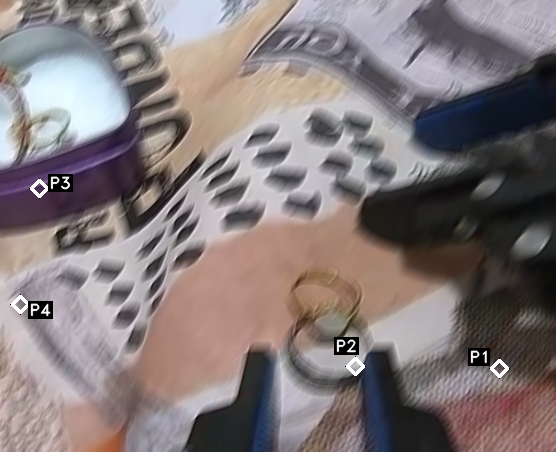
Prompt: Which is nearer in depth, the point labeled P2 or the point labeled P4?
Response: point labeled P2

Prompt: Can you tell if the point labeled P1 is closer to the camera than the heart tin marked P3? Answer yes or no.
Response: Yes.

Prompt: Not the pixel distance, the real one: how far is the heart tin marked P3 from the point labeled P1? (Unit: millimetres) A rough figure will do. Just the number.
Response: 166

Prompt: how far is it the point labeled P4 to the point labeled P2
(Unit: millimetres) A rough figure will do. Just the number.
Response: 119

